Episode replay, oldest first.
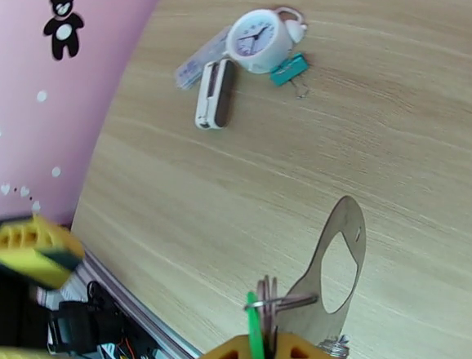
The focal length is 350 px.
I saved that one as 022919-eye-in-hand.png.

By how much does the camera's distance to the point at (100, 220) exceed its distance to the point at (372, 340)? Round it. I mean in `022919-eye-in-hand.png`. Approximately 0.30 m
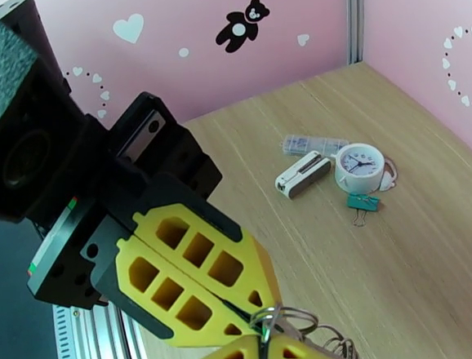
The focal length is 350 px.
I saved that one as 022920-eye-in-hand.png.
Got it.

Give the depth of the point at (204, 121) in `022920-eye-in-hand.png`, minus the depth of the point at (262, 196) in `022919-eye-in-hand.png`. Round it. 0.34 m
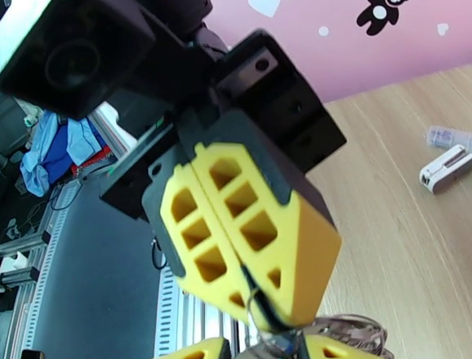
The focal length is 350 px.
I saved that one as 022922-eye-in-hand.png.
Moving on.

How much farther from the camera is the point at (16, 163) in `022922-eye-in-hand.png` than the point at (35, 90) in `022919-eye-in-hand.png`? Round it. 2.11 m
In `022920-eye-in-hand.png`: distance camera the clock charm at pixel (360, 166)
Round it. Approximately 0.57 m
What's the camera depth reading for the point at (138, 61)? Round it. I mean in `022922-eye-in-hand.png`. Approximately 0.10 m
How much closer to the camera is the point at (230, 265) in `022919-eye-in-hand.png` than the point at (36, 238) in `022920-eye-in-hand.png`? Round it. 0.18 m
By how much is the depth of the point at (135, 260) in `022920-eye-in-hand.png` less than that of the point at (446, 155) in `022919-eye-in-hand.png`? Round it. 0.20 m
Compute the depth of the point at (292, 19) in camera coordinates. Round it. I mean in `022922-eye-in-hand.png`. Approximately 0.67 m
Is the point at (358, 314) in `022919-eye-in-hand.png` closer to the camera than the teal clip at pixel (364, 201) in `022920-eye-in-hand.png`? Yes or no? Yes
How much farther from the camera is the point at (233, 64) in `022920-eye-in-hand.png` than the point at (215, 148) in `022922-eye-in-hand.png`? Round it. 0.70 m
